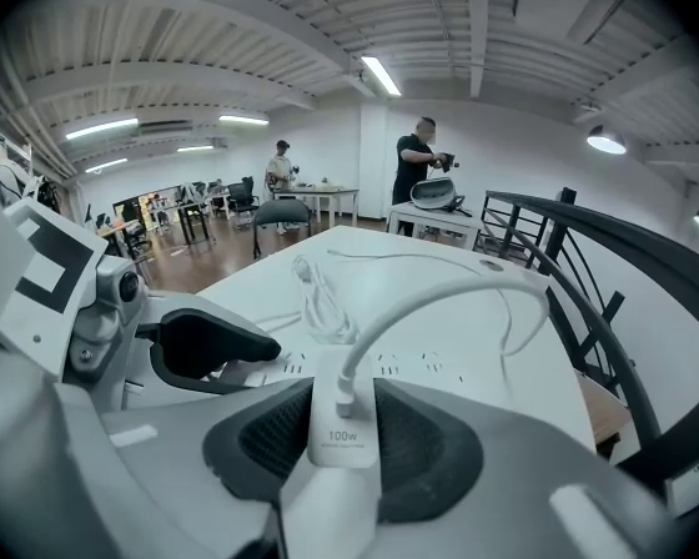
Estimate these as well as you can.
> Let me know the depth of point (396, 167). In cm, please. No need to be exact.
320 centimetres
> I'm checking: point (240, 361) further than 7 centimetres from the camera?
yes
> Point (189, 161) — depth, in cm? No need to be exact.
361 centimetres
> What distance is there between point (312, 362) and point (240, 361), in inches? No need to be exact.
3 inches
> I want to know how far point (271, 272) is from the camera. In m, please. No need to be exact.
0.36 metres
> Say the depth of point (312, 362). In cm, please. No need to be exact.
16 centimetres
